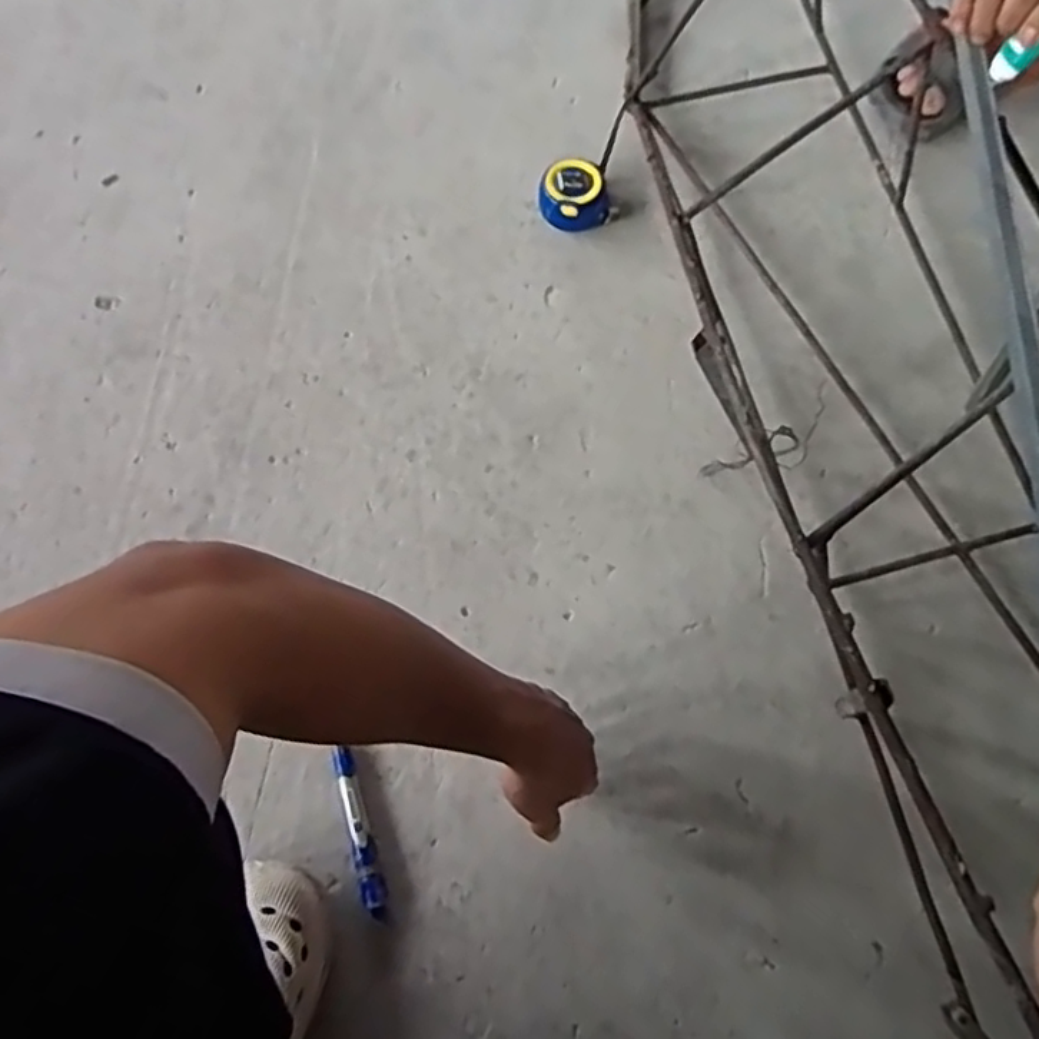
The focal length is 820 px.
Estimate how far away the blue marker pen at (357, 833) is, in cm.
65.8
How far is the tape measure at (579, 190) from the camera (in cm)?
86.6
